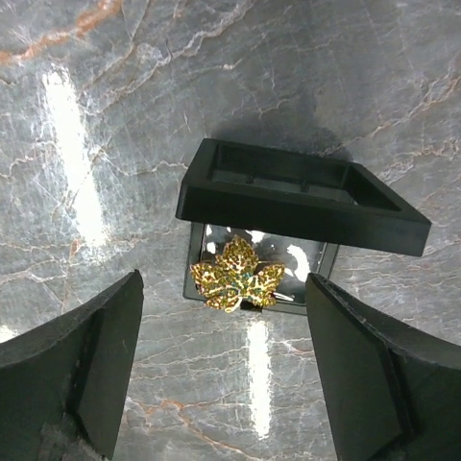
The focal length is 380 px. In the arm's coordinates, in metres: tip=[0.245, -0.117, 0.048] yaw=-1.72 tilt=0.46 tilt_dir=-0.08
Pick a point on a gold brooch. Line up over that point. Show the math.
Gold brooch: at (227, 283)
Spot straight below the gripper: (226, 251)
Offset right in the image ≈ 0.000 m
Offset up in the image ≈ -0.016 m
Image right, in the arm's axes = (cos(yaw), sin(yaw)) = (cos(-1.72), sin(-1.72)) = (-0.149, -0.989)
Image up, in the arm's axes = (-sin(yaw), cos(yaw)) = (0.989, -0.149)
Move = offset right × image right + offset up × image up = 0.000 × (-0.149, -0.989) + (-0.016) × (0.989, -0.149) = (-0.016, 0.002) m
Target = tip + move = (0.245, -0.117) + (-0.016, 0.002) = (0.229, -0.115) m
Length of the move = √((-0.016)² + 0.002²) = 0.016 m
Lined up before moving (within 0.02 m)? 0.016 < 0.02, so yes
